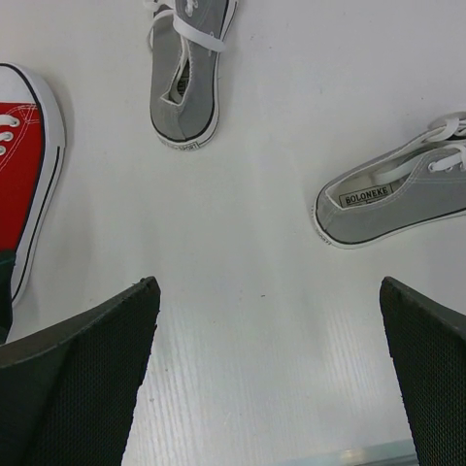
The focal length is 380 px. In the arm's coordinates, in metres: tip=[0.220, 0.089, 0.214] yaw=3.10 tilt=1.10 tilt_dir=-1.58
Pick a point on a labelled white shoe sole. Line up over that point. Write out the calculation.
Labelled white shoe sole: at (201, 140)
Going straight down, the gripper lands at: (281, 307)
Offset right in the picture ≈ -0.076 m
Offset up in the picture ≈ 0.161 m
Picture right, in the arm's axes = (cos(yaw), sin(yaw)) = (cos(3.10), sin(3.10)) = (-0.999, 0.042)
Picture up, in the arm's axes = (-sin(yaw), cos(yaw)) = (-0.042, -0.999)
Move = offset right × picture right + offset up × picture up = -0.076 × (-0.999, 0.042) + 0.161 × (-0.042, -0.999) = (0.069, -0.164) m
Goal = tip + move = (0.220, 0.089) + (0.069, -0.164) = (0.289, -0.075) m
Distance to move = √(0.069² + (-0.164)²) = 0.178 m
Lined up before moving (within 0.02 m)? 0.178 ≥ 0.02, so no
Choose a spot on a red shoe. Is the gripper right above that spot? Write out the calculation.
Red shoe: at (14, 130)
Going straight down, the gripper lands at: (281, 307)
Offset right in the picture ≈ -0.243 m
Offset up in the picture ≈ 0.160 m
Picture right, in the arm's axes = (cos(yaw), sin(yaw)) = (cos(3.10), sin(3.10)) = (-0.999, 0.042)
Picture up, in the arm's axes = (-sin(yaw), cos(yaw)) = (-0.042, -0.999)
Move = offset right × picture right + offset up × picture up = -0.243 × (-0.999, 0.042) + 0.160 × (-0.042, -0.999) = (0.236, -0.170) m
Goal = tip + move = (0.220, 0.089) + (0.236, -0.170) = (0.456, -0.081) m
Distance to move = √(0.236² + (-0.170)²) = 0.291 m
Lined up (within 0.02 m)? 0.291 ≥ 0.02, so no
